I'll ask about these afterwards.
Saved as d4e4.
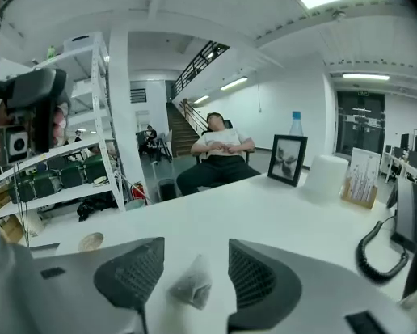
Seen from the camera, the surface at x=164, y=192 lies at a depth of 1.61 m.
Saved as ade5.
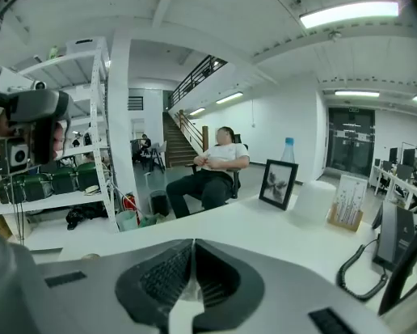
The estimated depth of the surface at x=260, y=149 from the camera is 3.89 m.
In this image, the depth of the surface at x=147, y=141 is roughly 4.80 m.
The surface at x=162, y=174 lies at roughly 2.99 m from the camera.
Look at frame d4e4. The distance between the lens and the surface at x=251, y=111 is 4.01 m.
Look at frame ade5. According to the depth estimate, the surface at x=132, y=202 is 1.17 m from the camera.
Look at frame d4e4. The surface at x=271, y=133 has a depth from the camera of 3.61 m.
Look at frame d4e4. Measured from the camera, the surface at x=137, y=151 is 1.31 m away.
